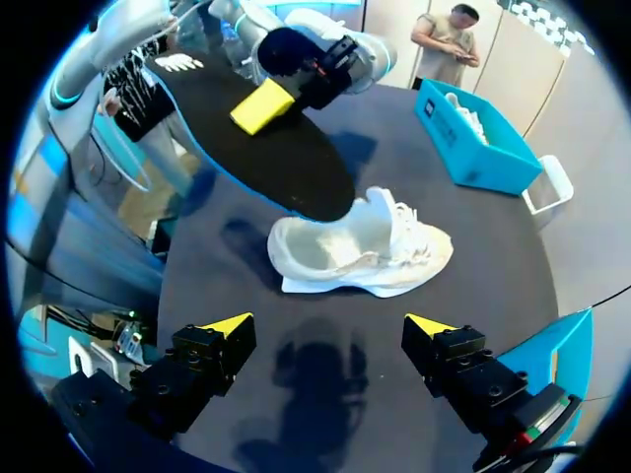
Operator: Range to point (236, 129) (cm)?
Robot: 11.1 centimetres
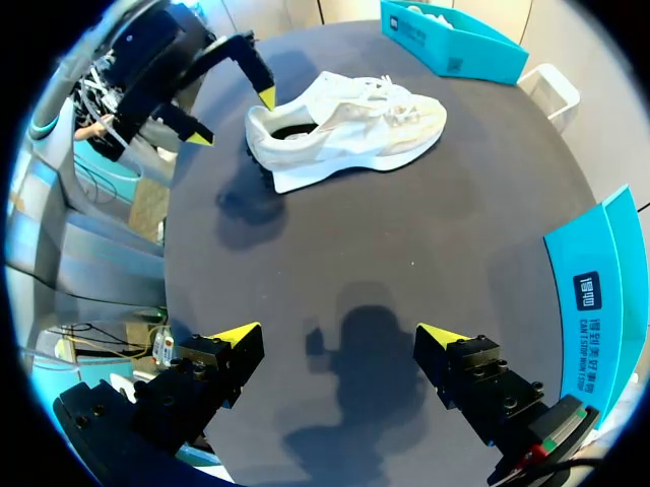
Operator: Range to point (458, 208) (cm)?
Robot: 25.8 centimetres
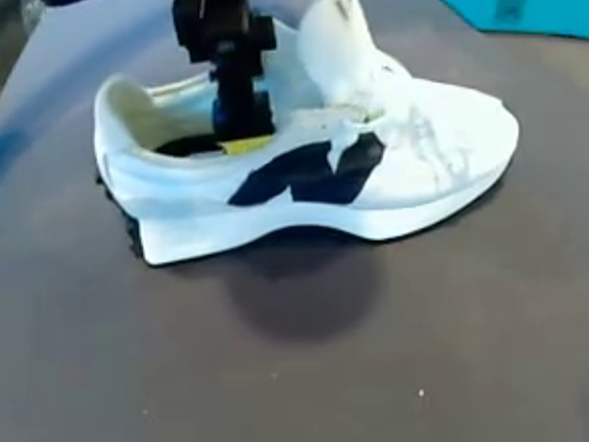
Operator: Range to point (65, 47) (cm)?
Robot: 57.5 centimetres
